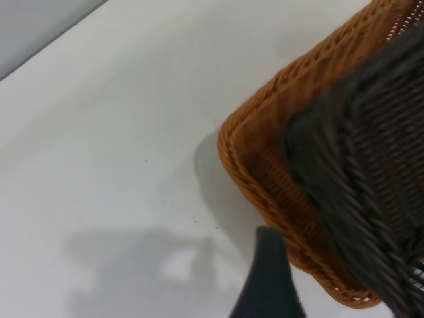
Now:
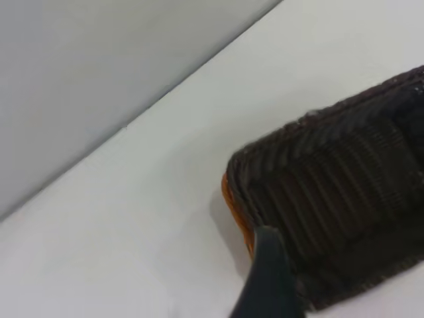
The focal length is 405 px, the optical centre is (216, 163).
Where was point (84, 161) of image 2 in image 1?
[13, 77]
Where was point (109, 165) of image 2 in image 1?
[52, 84]
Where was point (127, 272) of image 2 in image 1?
[85, 238]
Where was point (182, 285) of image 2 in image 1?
[163, 254]
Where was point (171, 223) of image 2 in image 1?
[145, 170]
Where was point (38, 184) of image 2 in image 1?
out of view
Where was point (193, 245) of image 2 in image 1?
[176, 200]
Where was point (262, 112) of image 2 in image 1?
[268, 18]
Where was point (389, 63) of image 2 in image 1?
out of view
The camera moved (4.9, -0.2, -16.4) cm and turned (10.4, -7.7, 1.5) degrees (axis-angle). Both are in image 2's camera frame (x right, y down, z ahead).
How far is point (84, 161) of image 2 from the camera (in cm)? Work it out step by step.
Match in image 1: (13, 77)
Lens distortion: small
Without the rotation = (13, 77) rotated by (-10.4, 7.7, -1.5) degrees = (79, 159)
Disparity in x = 79 - 84 = -5 px, too small to triangulate
Depth by eye ≈ 61.5 cm
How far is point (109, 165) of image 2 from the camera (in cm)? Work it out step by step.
Match in image 1: (52, 84)
Lens distortion: small
Without the rotation = (52, 84) rotated by (-10.4, 7.7, -1.5) degrees = (114, 164)
Disparity in x = 114 - 109 = 5 px, too small to triangulate
Depth by eye ≈ 61.4 cm
